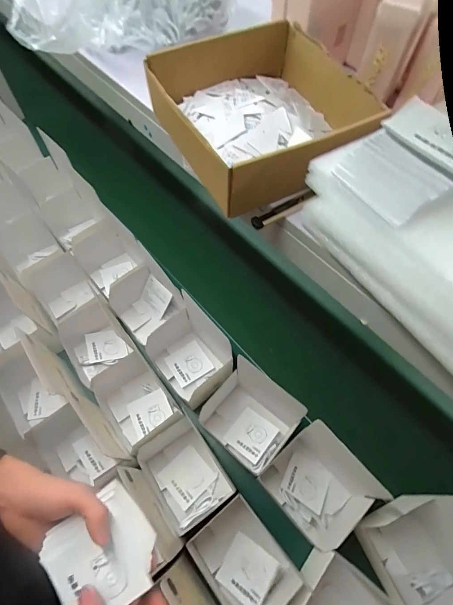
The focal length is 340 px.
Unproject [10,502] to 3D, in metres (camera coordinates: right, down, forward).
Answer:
(-0.230, 0.213, 0.365)

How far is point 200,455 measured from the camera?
2.175ft

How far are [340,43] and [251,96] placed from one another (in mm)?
171

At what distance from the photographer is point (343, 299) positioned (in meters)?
0.39

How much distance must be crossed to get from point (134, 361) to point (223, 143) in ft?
1.46

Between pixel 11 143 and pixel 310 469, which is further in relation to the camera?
pixel 11 143

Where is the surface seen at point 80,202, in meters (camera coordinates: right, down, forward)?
(-0.380, -0.261, 0.899)

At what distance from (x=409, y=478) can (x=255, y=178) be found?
720 millimetres

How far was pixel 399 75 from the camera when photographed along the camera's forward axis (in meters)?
0.38

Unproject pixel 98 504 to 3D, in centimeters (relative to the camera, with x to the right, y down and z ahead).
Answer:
(-13.2, 20.8, 35.4)

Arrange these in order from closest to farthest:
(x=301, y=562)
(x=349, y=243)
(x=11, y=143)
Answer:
(x=349, y=243), (x=301, y=562), (x=11, y=143)

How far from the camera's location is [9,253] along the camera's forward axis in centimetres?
91.6

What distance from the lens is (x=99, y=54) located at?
0.55 metres

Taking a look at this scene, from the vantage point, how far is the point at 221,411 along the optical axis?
714 mm

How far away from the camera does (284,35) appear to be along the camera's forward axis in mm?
438

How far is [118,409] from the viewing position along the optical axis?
0.71 metres

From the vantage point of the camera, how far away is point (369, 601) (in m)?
0.55

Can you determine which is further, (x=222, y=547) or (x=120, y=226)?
(x=120, y=226)

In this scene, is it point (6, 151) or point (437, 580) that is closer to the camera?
point (437, 580)

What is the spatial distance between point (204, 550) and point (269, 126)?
2.276 feet

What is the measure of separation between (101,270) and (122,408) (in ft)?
1.21

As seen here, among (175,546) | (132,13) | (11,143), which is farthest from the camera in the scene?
(11,143)

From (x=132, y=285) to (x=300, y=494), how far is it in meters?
0.54
